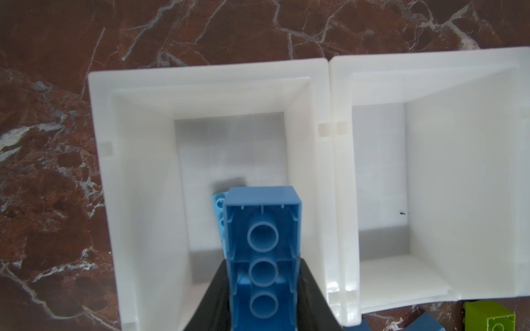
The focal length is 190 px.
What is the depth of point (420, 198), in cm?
17.4
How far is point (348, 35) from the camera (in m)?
0.175
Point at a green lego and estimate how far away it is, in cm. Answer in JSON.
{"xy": [483, 315], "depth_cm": 18.6}
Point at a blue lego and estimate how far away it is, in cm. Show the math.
Pixel: (262, 211)
Edge pixels: (226, 258), (299, 258)
Size in the image = 299 − 226 = 73 px
Real size ≈ 3.0 cm
Depth = focal length × real size ÷ size in the image = 190 × 3.0 ÷ 73 = 7.8 cm
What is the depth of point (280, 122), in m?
0.171
